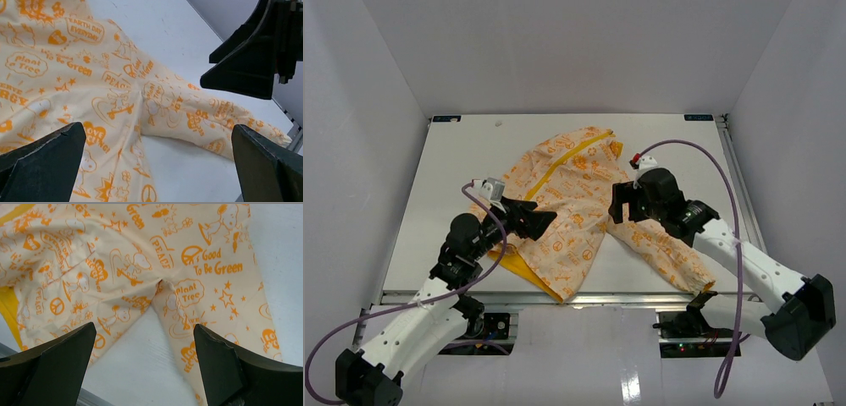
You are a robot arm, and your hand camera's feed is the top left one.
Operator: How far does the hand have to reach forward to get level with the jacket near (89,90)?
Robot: 15.7 cm
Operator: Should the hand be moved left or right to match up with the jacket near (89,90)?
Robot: Left
